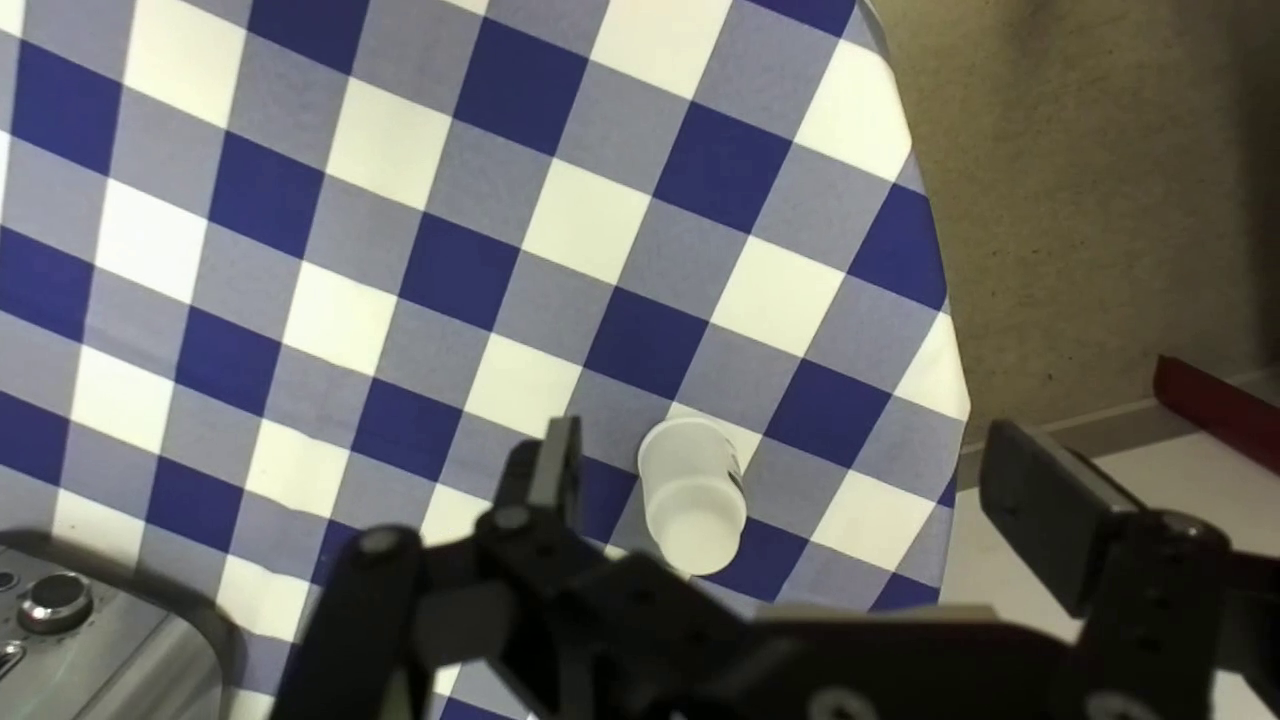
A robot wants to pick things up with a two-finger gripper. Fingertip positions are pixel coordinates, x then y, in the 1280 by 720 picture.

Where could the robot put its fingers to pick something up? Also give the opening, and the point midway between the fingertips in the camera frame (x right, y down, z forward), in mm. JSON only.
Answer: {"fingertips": [[613, 463], [773, 526]], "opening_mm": 71, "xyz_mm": [21, 55, 302]}

